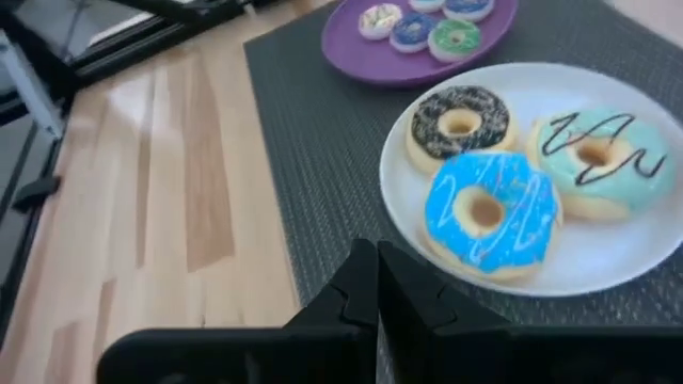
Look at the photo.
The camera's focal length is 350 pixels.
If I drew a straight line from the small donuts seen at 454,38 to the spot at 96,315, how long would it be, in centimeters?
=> 41
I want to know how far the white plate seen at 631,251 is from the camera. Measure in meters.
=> 0.19
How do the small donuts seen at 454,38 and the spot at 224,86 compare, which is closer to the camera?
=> small donuts seen at 454,38
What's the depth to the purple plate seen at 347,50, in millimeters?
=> 385
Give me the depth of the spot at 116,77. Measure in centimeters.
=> 53
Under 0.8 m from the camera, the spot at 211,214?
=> yes
